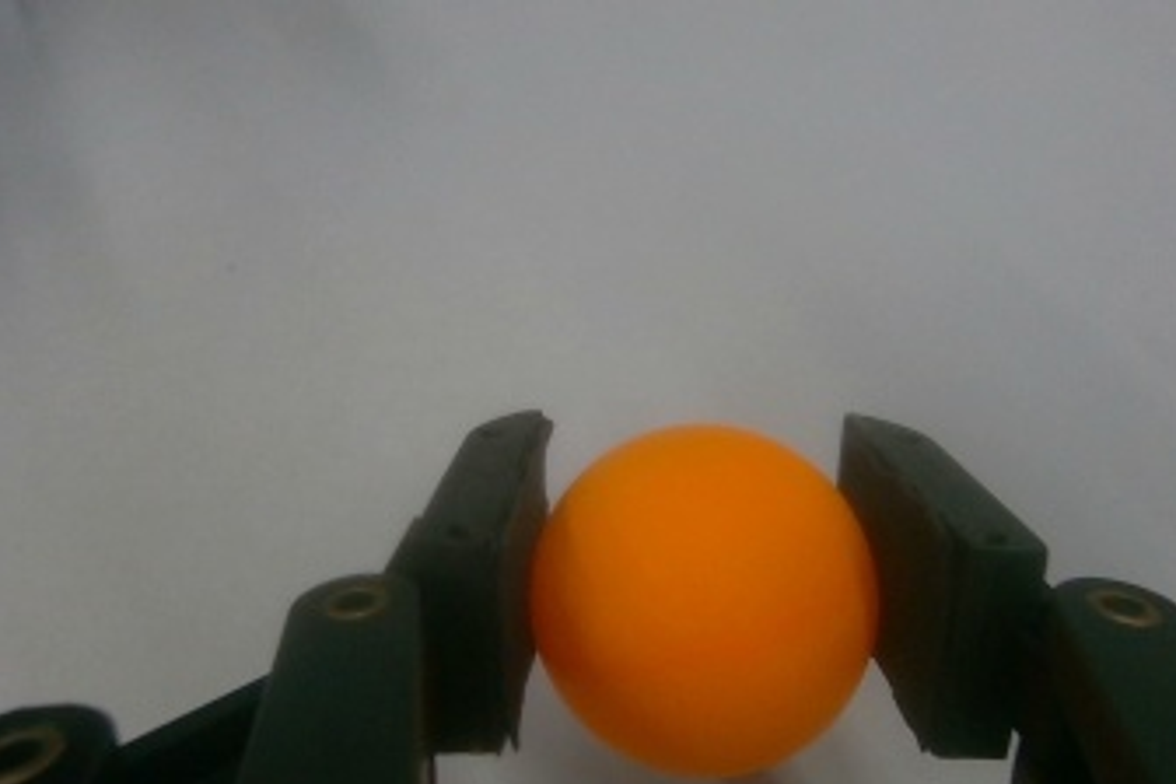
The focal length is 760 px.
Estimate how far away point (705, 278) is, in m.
0.174
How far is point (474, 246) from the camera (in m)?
0.180
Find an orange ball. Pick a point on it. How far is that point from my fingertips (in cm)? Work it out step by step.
Where the fingertips would meet: at (681, 478), depth ≈ 11.2 cm
Orange ball: at (701, 687), depth ≈ 7.1 cm
Forward = object depth − fingertip depth = 7.1 − 11.2 = -4.1 cm
Right of the fingertips ≈ -0.1 cm
Down from the fingertips ≈ 1.7 cm
Total distance = √(forward² + right² + down²) = √((-4.1)² + (-0.1)² + 1.7²) = 4.4 cm
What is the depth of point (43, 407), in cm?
15.8
